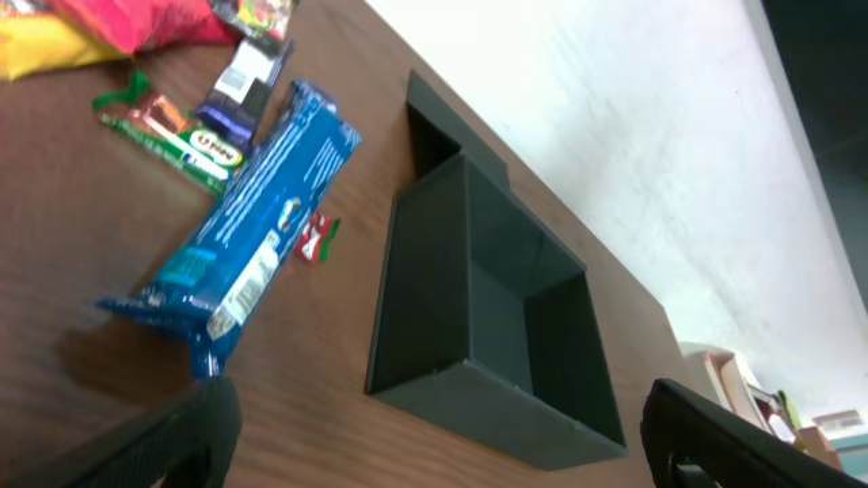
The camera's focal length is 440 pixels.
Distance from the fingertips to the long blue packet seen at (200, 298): 5.0 in.
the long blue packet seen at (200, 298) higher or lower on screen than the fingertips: Higher.
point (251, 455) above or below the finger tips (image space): Below.
